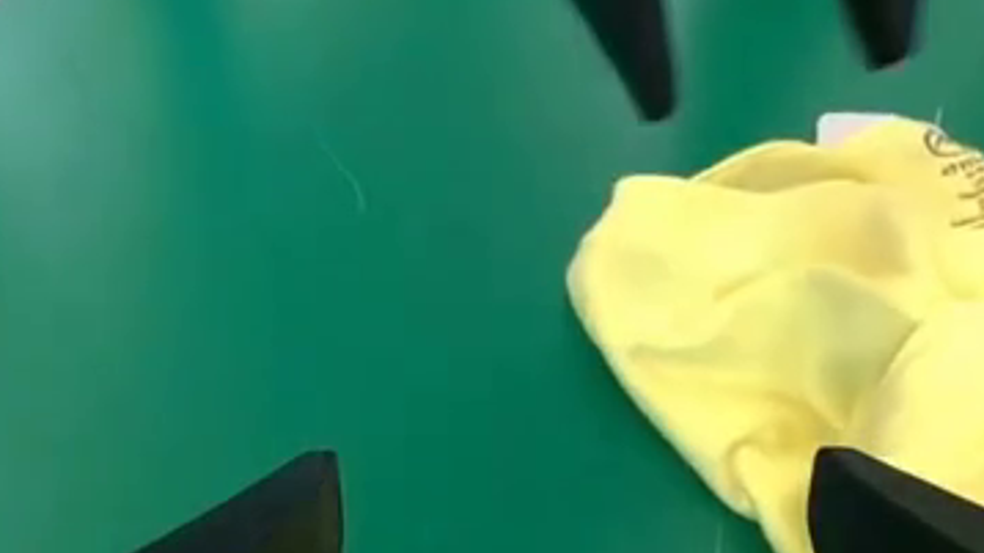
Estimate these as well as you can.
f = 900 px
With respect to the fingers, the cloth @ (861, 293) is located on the right.
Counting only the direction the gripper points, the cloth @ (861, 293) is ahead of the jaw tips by 103mm.
